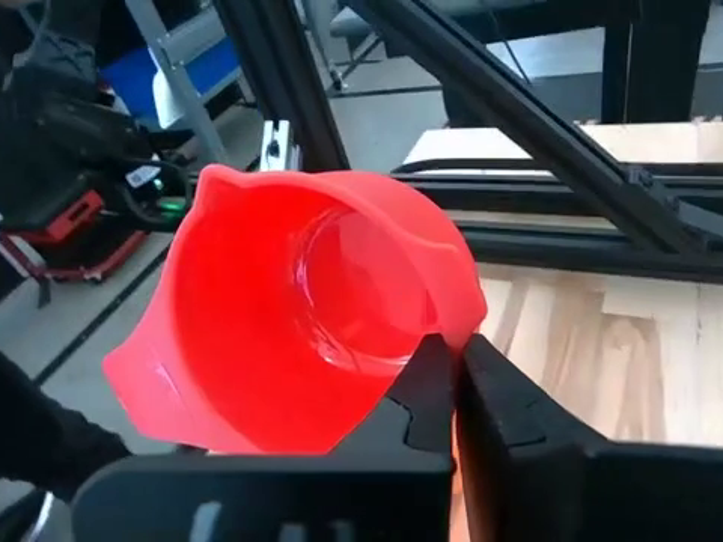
**Quick one: depth of pixel (686,485)? Use a full sentence.**
The camera depth at pixel (686,485) is 3.2 centimetres.

**Distance of the red cup located at (303,307) from the lens? Use a full sentence.**
The estimated depth of the red cup located at (303,307) from the camera is 14.5 centimetres.

**Depth to pixel (91,137), please. Use a full sentence.**
The range from the camera to pixel (91,137) is 40.7 centimetres.

**Pixel (305,446) further away than pixel (386,417)? Yes or no?**
yes

**Tell which is farther away: pixel (193,210) or pixel (53,237). Use a full sentence.**
Given pixel (193,210) and pixel (53,237), the farther one from the lens is pixel (53,237).

